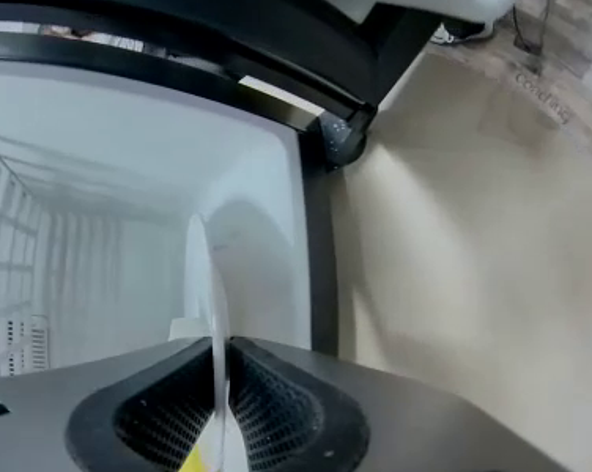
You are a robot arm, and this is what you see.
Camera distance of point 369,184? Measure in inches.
5.5 inches
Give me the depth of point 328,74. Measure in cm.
8.2 centimeters
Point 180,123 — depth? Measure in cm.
9.3 centimeters
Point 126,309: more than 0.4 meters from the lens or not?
nope
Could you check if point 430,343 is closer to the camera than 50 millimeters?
nope
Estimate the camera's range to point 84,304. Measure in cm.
17.6 centimeters
